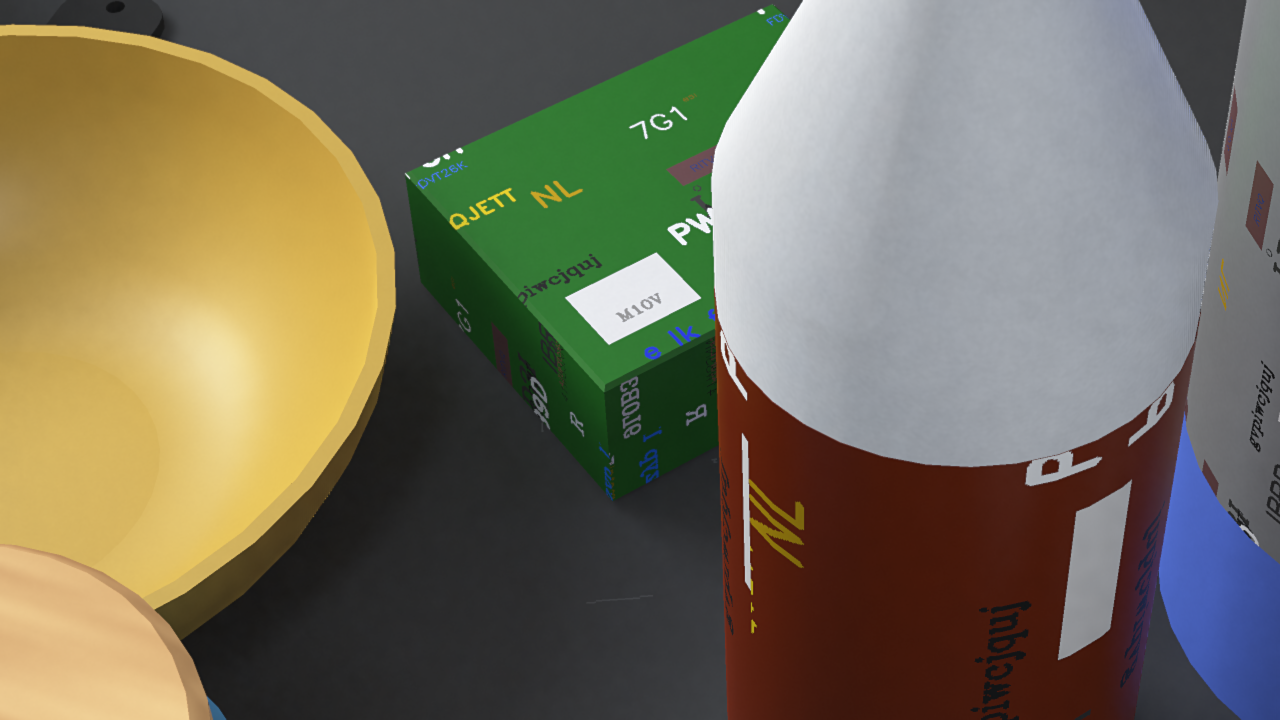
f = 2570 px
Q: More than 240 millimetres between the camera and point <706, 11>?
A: Yes.
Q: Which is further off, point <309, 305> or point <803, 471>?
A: point <309, 305>
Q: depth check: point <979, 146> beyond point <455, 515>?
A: No.
